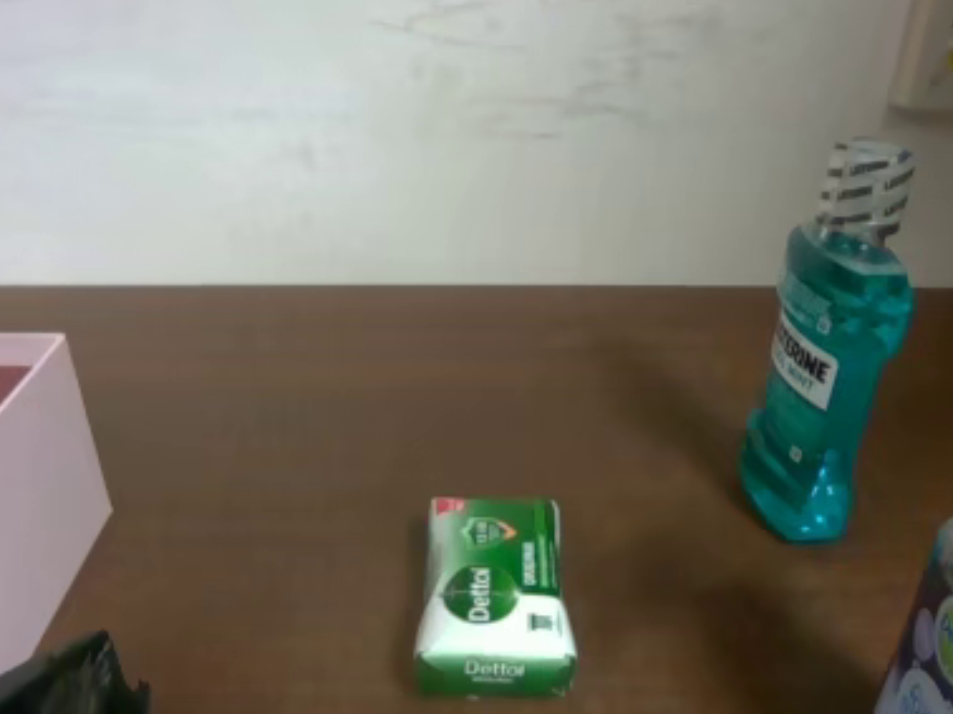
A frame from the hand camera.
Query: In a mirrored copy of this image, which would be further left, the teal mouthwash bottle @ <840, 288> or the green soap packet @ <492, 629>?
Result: The teal mouthwash bottle
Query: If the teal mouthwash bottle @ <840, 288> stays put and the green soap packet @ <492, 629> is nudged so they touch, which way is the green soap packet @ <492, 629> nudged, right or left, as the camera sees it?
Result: Right
